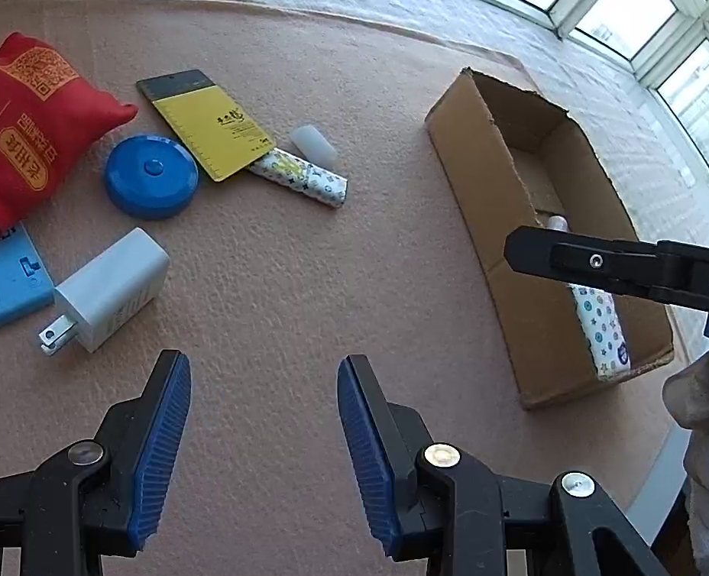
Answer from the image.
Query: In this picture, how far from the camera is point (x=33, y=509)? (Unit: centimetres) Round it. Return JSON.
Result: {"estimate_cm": 6}
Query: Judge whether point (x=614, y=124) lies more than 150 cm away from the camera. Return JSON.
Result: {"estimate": false}
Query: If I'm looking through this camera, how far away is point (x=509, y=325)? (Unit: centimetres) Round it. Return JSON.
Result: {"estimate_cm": 32}
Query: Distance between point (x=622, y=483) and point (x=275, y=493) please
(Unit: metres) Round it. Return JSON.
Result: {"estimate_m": 0.31}
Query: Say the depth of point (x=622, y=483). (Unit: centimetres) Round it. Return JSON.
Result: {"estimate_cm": 33}
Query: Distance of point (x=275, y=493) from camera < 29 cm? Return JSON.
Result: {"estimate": true}
